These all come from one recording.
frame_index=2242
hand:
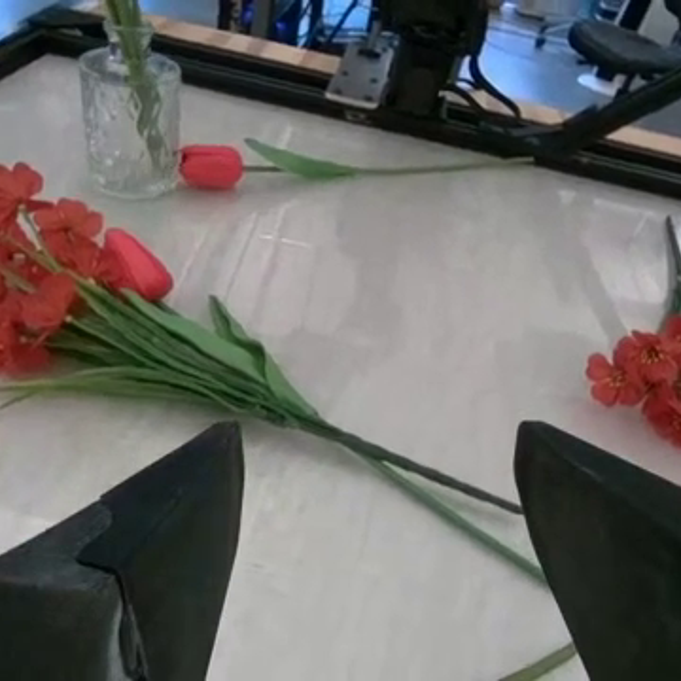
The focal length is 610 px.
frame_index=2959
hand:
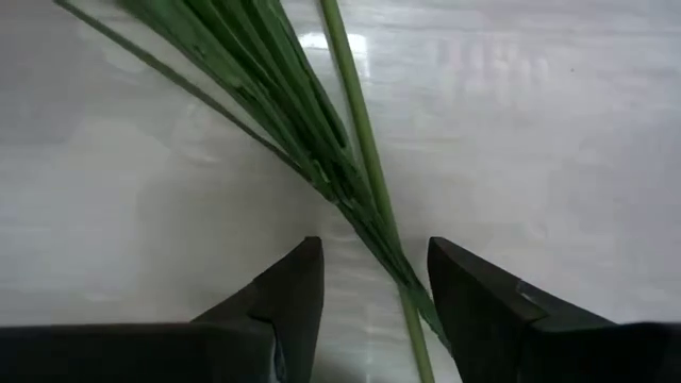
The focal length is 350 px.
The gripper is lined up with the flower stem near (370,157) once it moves zero centimetres to the left and three centimetres up.
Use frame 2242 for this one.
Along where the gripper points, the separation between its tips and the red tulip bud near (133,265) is twenty-two centimetres.
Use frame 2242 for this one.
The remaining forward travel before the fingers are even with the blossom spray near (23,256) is nineteen centimetres.
